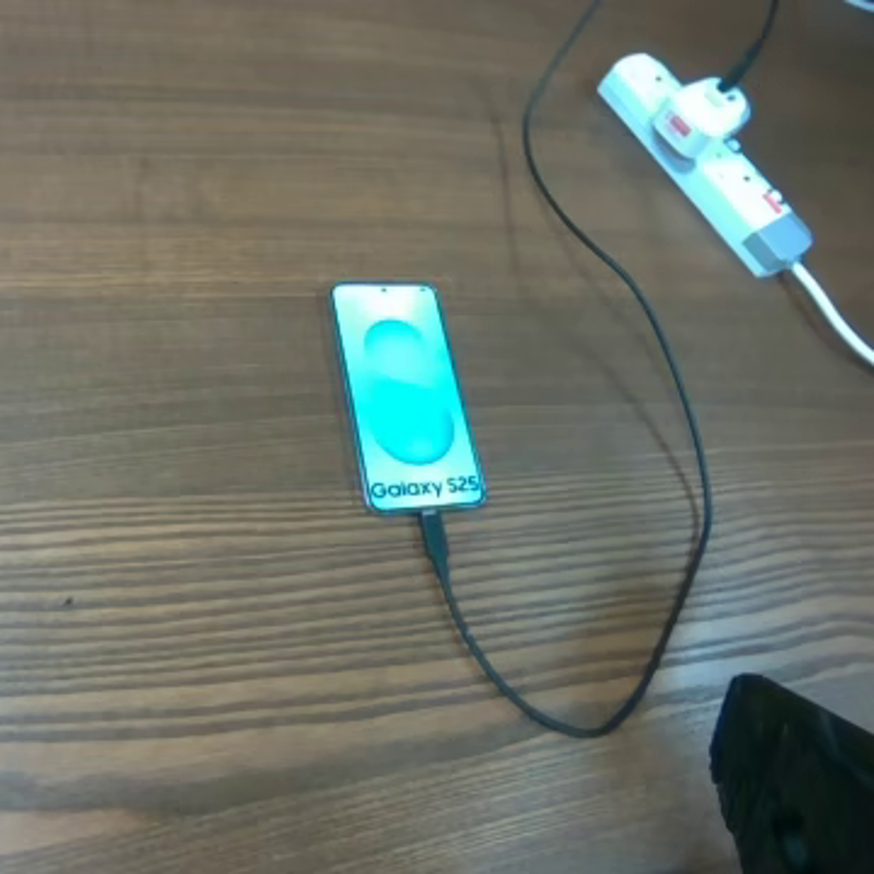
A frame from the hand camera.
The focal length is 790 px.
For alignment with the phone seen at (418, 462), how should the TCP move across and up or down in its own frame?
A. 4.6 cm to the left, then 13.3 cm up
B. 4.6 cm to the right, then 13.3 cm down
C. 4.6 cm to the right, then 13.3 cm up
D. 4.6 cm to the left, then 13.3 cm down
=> B
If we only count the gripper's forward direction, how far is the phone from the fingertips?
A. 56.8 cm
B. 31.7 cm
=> B
